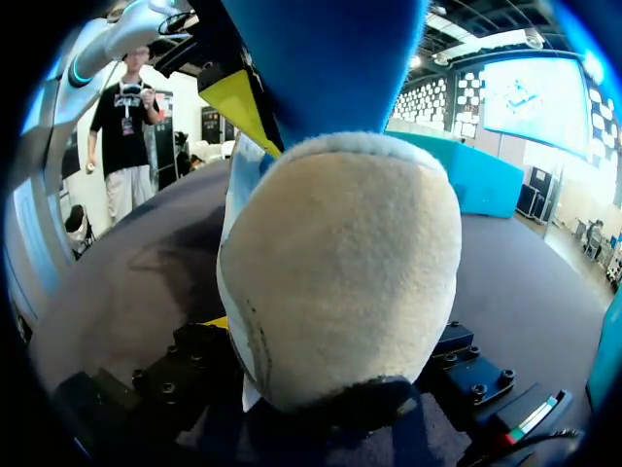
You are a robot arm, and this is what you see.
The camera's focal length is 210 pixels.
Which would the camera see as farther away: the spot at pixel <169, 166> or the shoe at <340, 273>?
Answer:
The spot at pixel <169, 166>
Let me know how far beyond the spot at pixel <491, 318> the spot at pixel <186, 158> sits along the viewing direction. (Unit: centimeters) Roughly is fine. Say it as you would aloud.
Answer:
Two hundred fifty-three centimetres
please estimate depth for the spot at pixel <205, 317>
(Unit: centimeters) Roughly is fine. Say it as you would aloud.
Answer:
Thirteen centimetres
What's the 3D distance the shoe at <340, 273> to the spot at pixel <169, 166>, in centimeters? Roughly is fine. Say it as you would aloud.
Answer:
Three hundred eighteen centimetres
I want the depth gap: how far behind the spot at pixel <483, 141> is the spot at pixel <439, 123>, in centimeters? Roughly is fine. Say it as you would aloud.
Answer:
One hundred nine centimetres
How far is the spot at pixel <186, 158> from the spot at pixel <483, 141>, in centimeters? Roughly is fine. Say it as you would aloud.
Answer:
Six hundred forty-two centimetres
